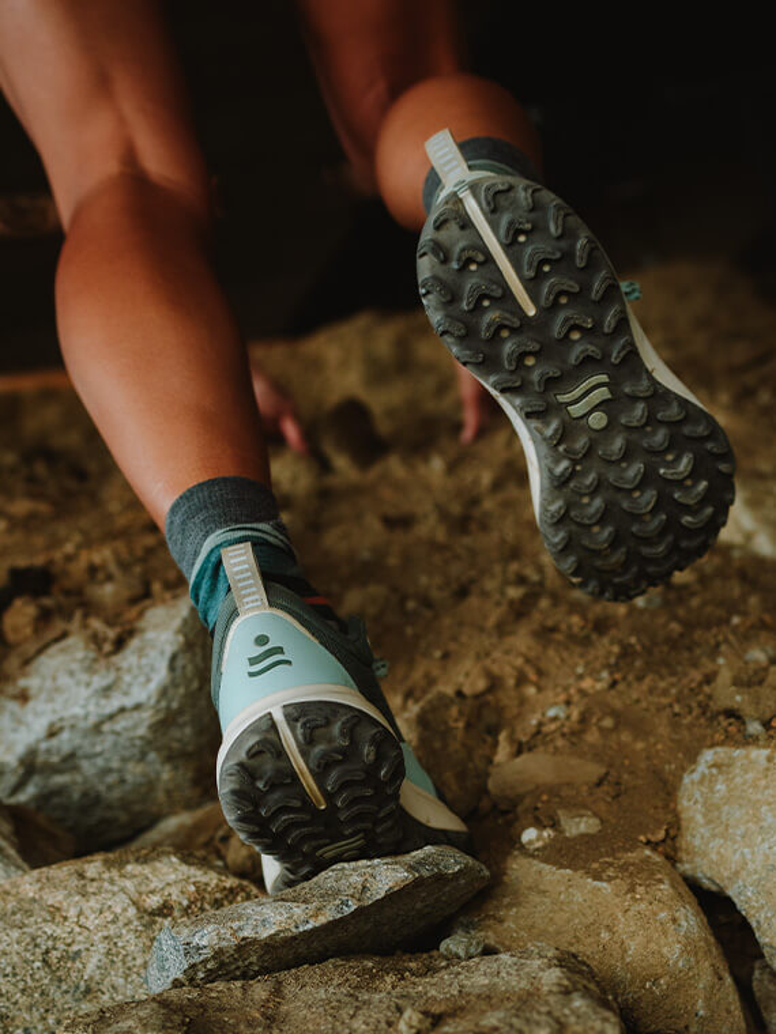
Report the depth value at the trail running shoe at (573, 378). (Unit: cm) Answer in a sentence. Measured from the camera, the trail running shoe at (573, 378) is 77.9cm away.
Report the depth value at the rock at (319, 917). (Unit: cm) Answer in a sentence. Measured from the camera, the rock at (319, 917) is 70.7cm away.
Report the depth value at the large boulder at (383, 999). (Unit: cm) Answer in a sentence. Measured from the camera, the large boulder at (383, 999) is 67.3cm away.
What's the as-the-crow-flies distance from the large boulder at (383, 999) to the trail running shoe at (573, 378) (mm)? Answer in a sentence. Going straight from the large boulder at (383, 999) to the trail running shoe at (573, 378) covers 334mm.
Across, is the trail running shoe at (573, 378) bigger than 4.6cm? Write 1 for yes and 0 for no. 1
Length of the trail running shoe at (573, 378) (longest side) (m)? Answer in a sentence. Judging from the image, the trail running shoe at (573, 378) is about 0.266m long.
